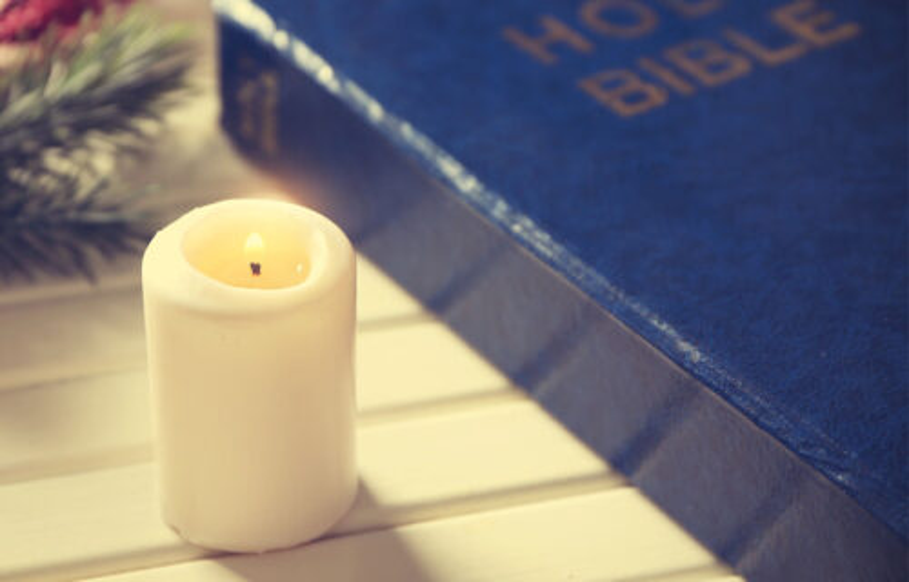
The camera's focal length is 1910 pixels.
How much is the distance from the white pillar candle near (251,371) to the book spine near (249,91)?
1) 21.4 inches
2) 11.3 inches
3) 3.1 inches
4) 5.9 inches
4)
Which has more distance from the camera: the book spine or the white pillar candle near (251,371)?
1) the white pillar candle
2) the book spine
2)
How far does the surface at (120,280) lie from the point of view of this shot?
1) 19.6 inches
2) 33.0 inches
1)
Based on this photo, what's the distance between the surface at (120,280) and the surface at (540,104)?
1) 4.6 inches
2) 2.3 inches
1)
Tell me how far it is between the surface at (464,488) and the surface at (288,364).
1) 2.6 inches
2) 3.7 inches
1)
